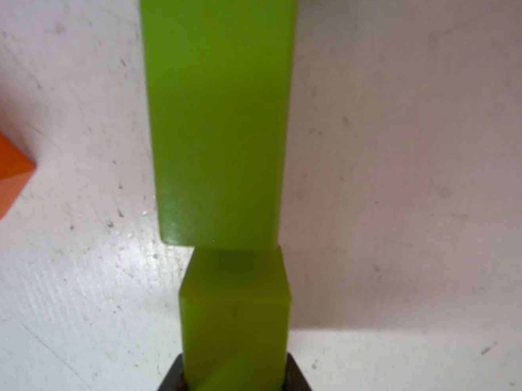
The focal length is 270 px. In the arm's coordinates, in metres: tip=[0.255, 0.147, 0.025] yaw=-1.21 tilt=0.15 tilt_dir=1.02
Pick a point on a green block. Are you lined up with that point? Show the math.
Green block: pixel (225, 373)
Going straight down, the gripper lands at: (239, 367)
Offset right in the image ≈ -0.004 m
Offset up in the image ≈ 0.013 m, after correcting for the viewing angle (in raw pixels, the point is below the landing spot)
Image right, in the arm's axes = (cos(yaw), sin(yaw)) = (cos(-1.21), sin(-1.21)) = (0.353, -0.936)
Image up, in the arm's axes = (-sin(yaw), cos(yaw)) = (0.936, 0.353)
Move = offset right × image right + offset up × image up = -0.004 × (0.353, -0.936) + 0.013 × (0.936, 0.353) = (0.011, 0.008) m
Goal = tip + move = (0.255, 0.147) + (0.011, 0.008) = (0.266, 0.155) m
Distance to move = √(0.011² + 0.008²) = 0.014 m
Lined up (within 0.02 m)? 0.014 < 0.02, so yes
